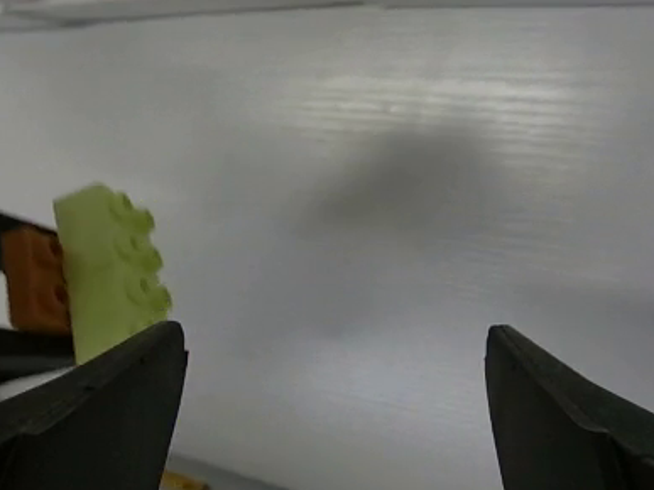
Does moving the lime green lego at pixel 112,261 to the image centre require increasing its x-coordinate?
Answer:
yes
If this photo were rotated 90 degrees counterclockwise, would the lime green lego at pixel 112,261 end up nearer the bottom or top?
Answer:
bottom
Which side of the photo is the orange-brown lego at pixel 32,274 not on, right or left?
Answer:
right
